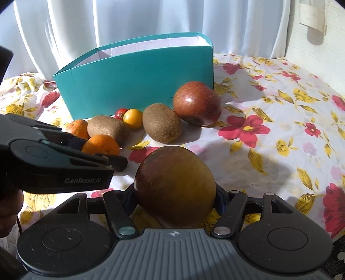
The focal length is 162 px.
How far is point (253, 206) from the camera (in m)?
0.08
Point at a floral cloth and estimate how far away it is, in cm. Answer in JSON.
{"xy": [280, 120], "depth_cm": 23.1}
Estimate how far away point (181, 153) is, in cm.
10.2
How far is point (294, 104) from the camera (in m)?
0.26
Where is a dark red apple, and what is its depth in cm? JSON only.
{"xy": [175, 187], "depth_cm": 9.1}
